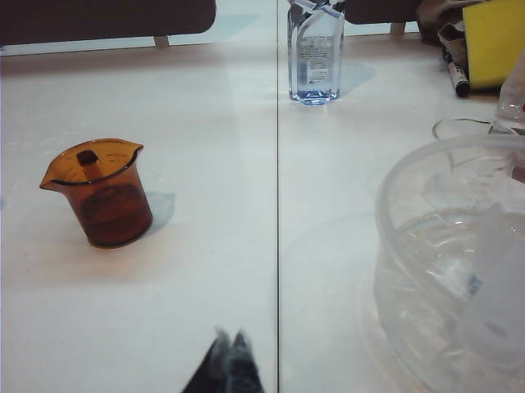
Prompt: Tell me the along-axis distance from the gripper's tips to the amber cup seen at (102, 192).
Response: 0.150m

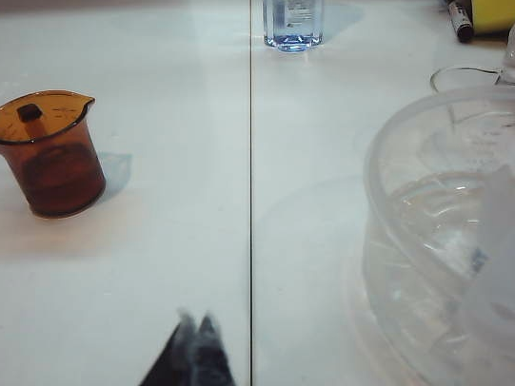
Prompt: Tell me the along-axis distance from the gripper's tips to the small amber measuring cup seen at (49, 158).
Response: 0.151m

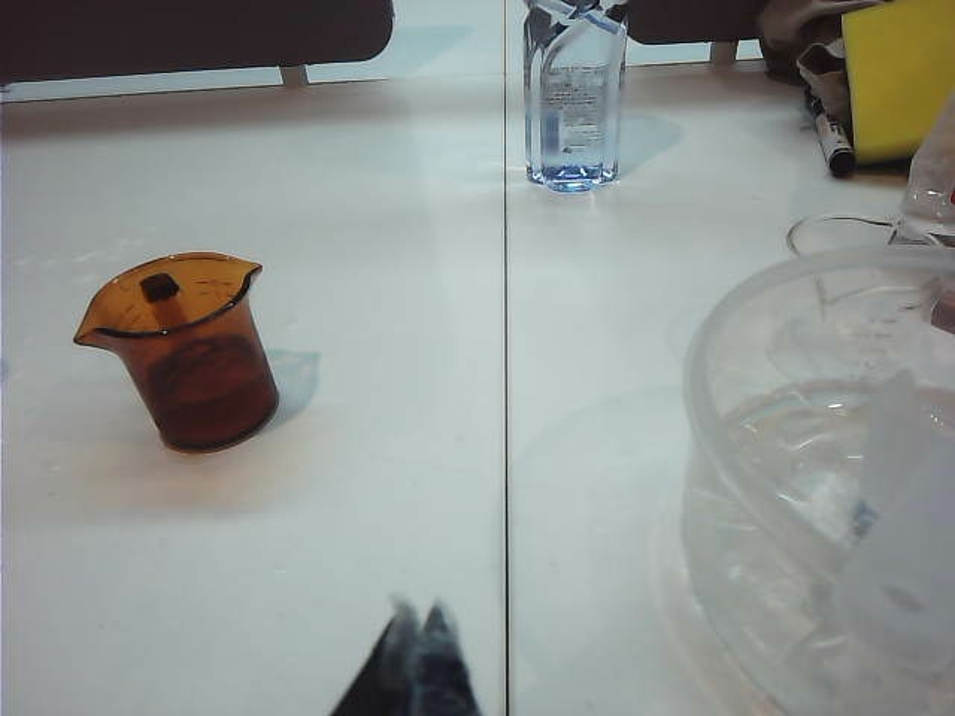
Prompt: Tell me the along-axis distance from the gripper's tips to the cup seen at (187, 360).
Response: 0.150m

